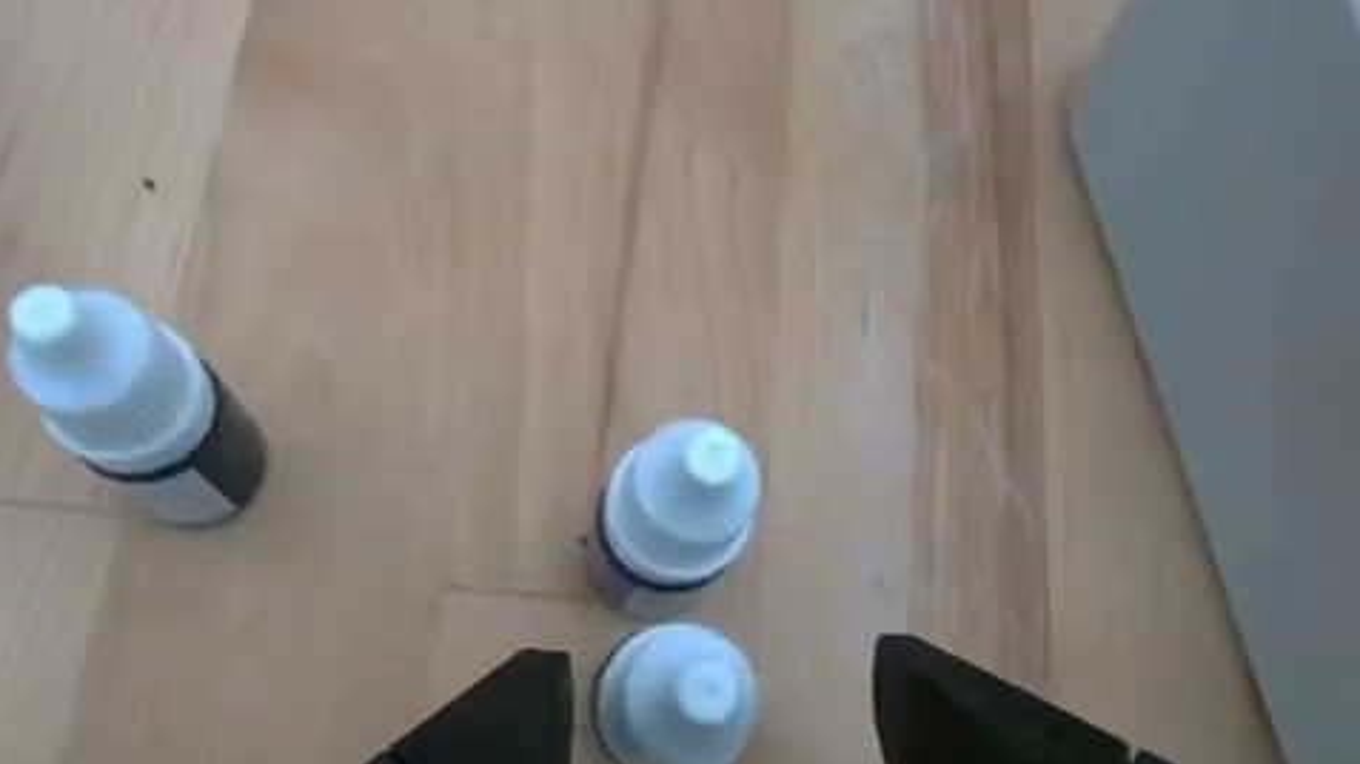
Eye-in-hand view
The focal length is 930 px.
Prompt: Give an estimate of the distance between the white cylinder @ column 674, row 688 and the small white-capped bottle @ column 135, row 403. Report lengths in millimetres.
Response: 65mm

Prompt: For this image, determine the depth of the small white-capped bottle @ column 135, row 403. Report lengths in millimetres.
Response: 99mm

Prompt: Would a 7mm slot accommodate the small white-capped bottle @ column 135, row 403 widthwise?
Response: no

Prompt: From the camera, how far is the white cylinder @ column 674, row 688, in millimetres?
Response: 92mm

